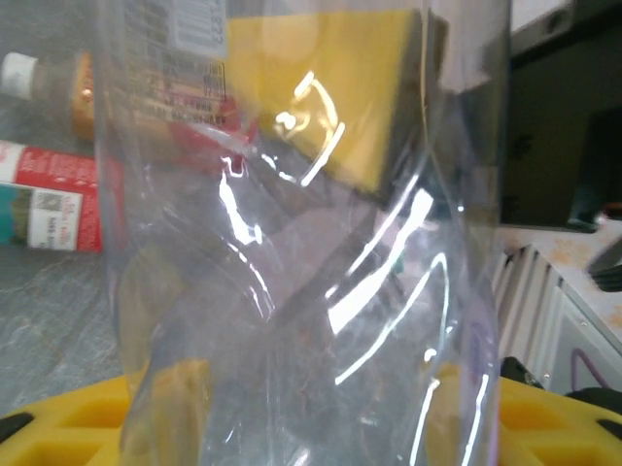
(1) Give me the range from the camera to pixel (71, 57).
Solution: 13.2 inches.
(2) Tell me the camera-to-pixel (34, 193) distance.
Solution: 8.8 inches.
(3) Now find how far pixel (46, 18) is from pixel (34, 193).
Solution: 8.5 inches.
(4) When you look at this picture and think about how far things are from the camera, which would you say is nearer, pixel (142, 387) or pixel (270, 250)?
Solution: Pixel (142, 387).
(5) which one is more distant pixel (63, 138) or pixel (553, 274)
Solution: Pixel (553, 274).
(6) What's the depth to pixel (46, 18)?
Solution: 13.3 inches.
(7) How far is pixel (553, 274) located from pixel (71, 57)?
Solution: 26.7 inches.
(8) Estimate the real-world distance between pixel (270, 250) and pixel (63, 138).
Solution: 9.2 inches.
